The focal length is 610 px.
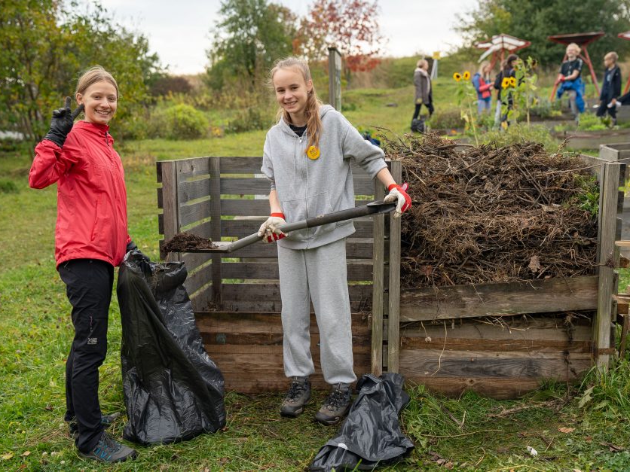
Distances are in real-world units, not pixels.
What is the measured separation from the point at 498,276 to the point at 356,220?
3.24 feet

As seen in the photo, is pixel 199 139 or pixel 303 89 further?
pixel 199 139

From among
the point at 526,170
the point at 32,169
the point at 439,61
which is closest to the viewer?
the point at 32,169

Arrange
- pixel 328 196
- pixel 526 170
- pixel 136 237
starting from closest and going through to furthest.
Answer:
pixel 328 196
pixel 526 170
pixel 136 237

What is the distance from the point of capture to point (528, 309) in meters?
3.54

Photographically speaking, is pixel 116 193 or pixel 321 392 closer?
pixel 116 193

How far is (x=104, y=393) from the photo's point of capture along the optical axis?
3.95 m

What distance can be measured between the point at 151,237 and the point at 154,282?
15.9 feet

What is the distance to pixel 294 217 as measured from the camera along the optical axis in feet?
11.1

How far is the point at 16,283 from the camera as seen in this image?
6.44 metres

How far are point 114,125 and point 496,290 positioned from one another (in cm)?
1287

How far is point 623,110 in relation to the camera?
1471 centimetres

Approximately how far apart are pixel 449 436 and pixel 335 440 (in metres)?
0.66

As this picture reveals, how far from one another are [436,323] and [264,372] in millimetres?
1113

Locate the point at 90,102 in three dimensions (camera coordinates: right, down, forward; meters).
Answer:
(-1.14, -0.68, 3.11)

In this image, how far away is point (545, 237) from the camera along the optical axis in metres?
3.54

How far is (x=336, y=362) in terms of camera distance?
342 centimetres

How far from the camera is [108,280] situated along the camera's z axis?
315 cm

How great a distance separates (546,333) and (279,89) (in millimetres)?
2113

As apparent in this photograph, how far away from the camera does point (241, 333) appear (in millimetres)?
3766

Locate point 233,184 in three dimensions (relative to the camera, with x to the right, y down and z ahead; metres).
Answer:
(-0.56, -0.35, 4.20)

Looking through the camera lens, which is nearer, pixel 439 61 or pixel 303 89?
pixel 303 89

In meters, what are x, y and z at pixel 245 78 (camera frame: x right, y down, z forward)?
(-2.61, -5.91, 22.86)
